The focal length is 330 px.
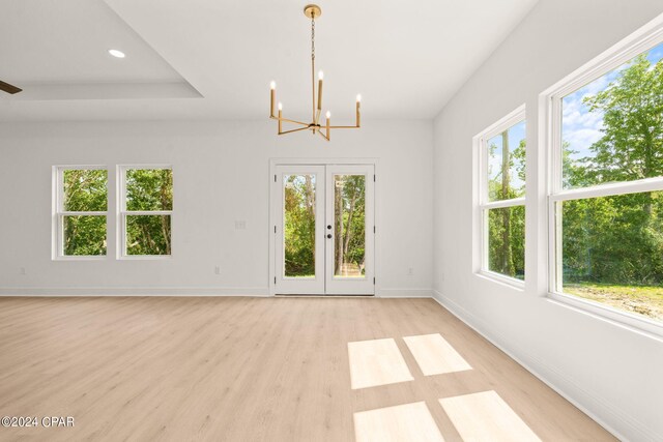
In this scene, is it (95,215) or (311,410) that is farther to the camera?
(95,215)

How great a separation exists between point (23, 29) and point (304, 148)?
130 inches

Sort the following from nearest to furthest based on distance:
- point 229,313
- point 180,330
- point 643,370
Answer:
point 643,370, point 180,330, point 229,313

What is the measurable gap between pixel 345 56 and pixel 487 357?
303 cm

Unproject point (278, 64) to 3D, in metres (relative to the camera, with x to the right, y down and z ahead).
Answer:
(-0.55, -1.62, 3.40)

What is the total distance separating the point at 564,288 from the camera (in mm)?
2338

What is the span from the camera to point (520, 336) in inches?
105

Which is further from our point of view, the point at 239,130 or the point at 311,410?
the point at 239,130

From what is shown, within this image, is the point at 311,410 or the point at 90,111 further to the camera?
the point at 90,111

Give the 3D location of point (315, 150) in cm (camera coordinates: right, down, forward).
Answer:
(-25, -111, 516)

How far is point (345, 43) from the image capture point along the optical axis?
2994 mm

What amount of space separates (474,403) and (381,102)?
12.0 ft

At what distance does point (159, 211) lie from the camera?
17.4 ft

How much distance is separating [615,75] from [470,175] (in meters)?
1.87

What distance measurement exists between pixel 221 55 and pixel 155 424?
10.2ft

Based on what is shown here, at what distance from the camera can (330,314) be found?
13.5ft

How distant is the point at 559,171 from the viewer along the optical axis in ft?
7.81

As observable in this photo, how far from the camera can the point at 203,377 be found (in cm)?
239

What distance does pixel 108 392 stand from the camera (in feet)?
7.14

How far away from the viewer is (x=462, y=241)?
3.98 meters

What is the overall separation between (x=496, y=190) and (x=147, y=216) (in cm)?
510

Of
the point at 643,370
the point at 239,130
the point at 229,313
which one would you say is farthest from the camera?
the point at 239,130

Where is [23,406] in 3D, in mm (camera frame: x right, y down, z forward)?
(-1894, 1140, 2021)
